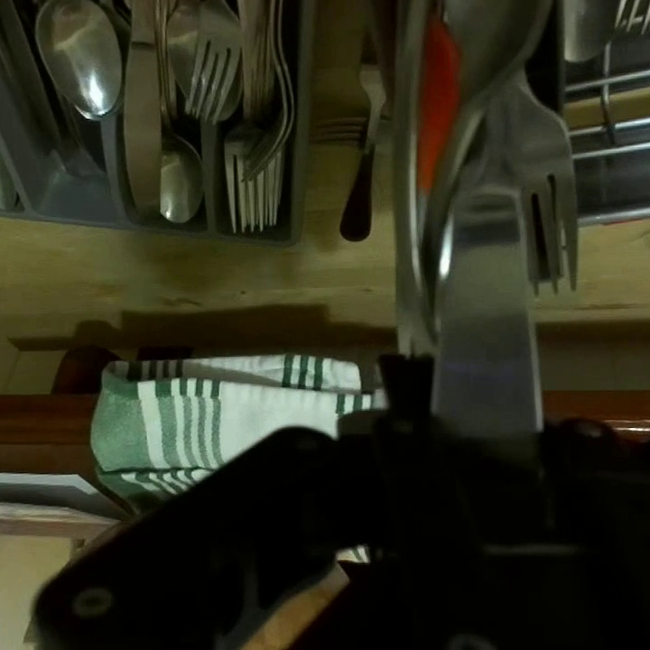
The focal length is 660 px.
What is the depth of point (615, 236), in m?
0.48
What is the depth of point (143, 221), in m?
0.46
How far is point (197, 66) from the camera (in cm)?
36.4
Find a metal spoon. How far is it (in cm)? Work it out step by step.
Position in the image: (77, 39)
Edges: (46, 68), (119, 46)
Size in the image = √((119 − 46)² + (68 − 46)²) = 76 px
Physical size ≈ 4.1 cm
Depth = focal length × physical size / size in the image = 660 × 4.1 / 76 = 35.6 cm
